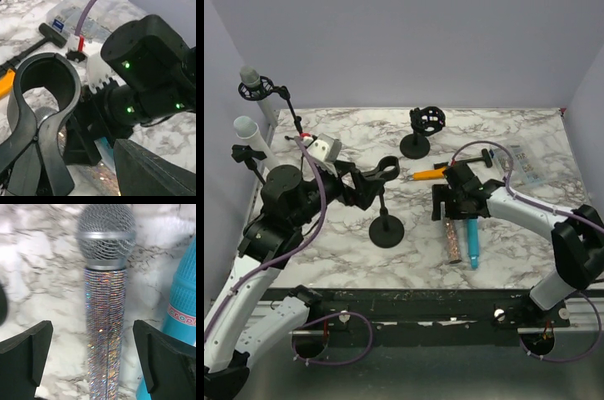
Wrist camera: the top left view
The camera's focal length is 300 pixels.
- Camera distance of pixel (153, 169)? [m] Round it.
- 0.11 meters
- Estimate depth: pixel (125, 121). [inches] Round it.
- 16 inches
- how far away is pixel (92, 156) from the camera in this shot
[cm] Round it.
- 40 centimeters
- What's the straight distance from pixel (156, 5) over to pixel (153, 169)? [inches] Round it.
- 33 inches
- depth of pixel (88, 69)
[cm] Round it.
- 41 centimeters
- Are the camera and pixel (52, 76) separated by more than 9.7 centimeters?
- yes
